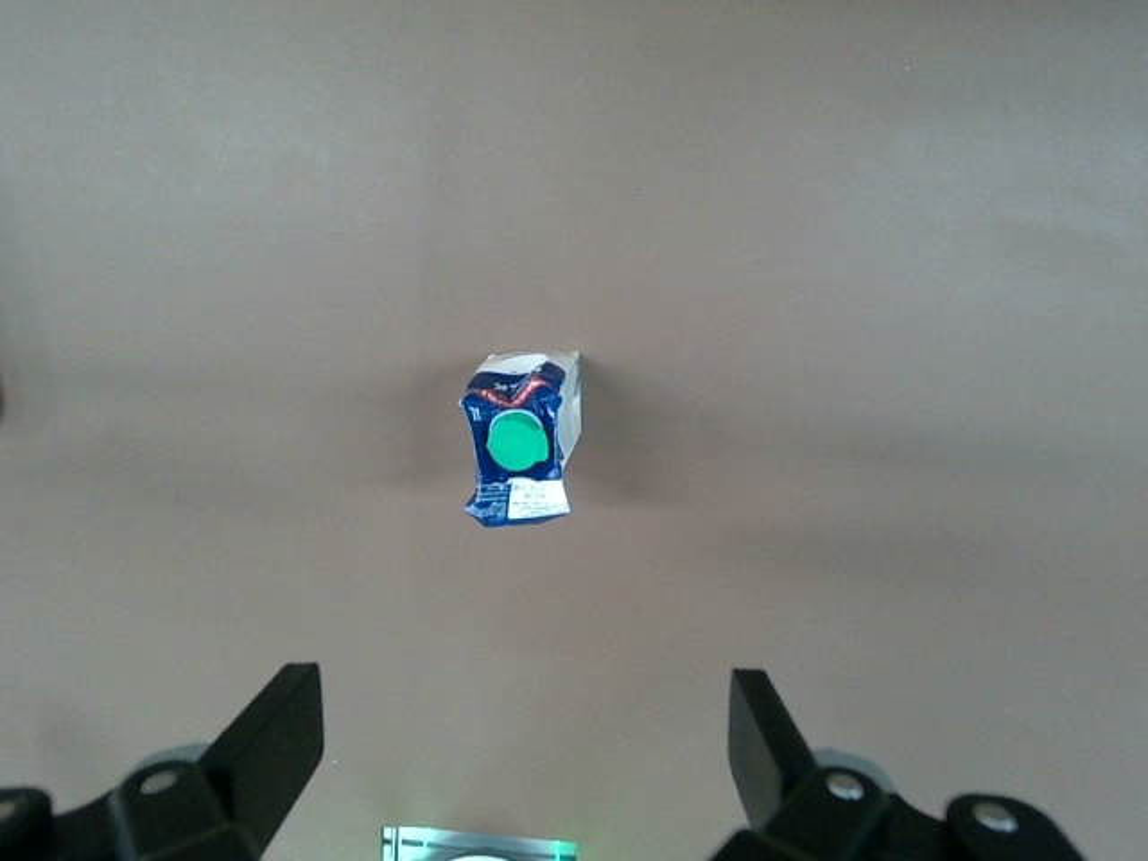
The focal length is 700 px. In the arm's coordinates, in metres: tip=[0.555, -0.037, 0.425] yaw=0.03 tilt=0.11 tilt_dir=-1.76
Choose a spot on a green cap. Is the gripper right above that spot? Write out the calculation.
Green cap: at (515, 440)
Spot straight below the gripper: (564, 447)
Error right in the image: about -0.026 m
Error up in the image: about 0.006 m
Image right, in the arm's axes = (cos(yaw), sin(yaw)) = (cos(0.03), sin(0.03)) = (1.000, 0.030)
Image up, in the arm's axes = (-sin(yaw), cos(yaw)) = (-0.030, 1.000)
Move = error right * image right + error up * image up = -0.026 * (1.000, 0.030) + 0.006 * (-0.030, 1.000) = (-0.026, 0.005) m
Goal = tip + move = (0.555, -0.037) + (-0.026, 0.005) = (0.529, -0.032) m
Distance to move = sqrt((-0.026)^2 + 0.005^2) = 0.026 m
Lined up (within 0.02 m)? 0.026 >= 0.02, so no
